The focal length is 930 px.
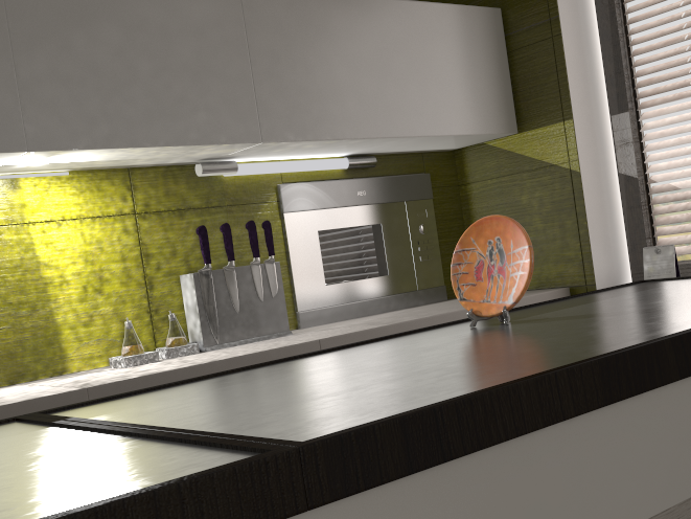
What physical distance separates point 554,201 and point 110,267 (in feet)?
4.86

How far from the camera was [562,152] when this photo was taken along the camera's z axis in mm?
3085

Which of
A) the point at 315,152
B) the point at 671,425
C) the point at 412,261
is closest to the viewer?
the point at 671,425

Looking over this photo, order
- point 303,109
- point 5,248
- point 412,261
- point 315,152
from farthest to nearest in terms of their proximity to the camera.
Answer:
point 412,261 > point 315,152 > point 303,109 > point 5,248

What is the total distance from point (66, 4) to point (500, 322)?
52.1 inches

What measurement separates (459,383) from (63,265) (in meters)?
1.77

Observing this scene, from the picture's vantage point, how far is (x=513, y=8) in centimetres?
318

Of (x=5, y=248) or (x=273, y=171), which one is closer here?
(x=5, y=248)

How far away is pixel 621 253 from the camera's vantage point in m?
3.14

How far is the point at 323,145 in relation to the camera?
2.80 meters

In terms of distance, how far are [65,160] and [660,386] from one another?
1729 millimetres

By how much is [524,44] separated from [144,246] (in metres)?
1.46

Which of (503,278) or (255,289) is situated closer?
(503,278)

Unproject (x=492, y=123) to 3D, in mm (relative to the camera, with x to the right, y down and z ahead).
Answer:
(497, -456, 3131)

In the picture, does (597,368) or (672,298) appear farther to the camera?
(672,298)

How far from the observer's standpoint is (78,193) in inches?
101

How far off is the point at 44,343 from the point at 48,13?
2.78ft

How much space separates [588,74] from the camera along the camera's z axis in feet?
10.2

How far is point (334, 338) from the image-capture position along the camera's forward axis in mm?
2479

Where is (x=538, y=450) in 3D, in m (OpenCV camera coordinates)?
(0.20, 0.19, 0.94)

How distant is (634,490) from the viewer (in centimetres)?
103

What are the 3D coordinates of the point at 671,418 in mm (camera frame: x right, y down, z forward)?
(387, 188, 1085)

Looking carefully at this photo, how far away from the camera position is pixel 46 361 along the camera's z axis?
247 centimetres
